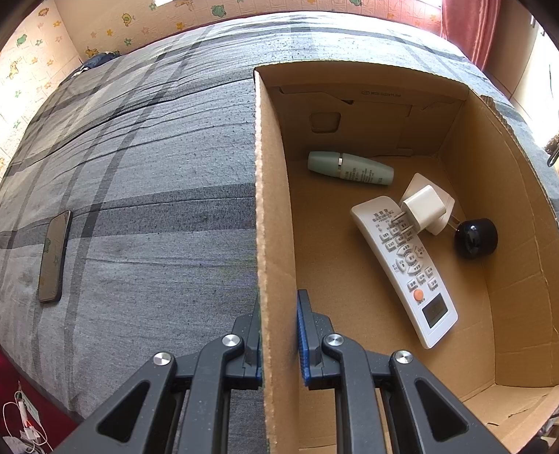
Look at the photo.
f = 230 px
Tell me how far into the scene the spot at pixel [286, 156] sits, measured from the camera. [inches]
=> About 9.1 in from the camera.
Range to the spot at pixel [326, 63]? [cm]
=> Roughly 14.4 cm from the viewpoint.
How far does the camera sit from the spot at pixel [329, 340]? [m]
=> Approximately 0.077 m.
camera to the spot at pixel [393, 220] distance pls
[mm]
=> I'd estimate 172 mm.
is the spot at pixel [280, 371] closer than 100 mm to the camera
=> yes
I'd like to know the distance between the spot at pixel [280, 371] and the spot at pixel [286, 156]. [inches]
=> Somewhere around 8.1 in.
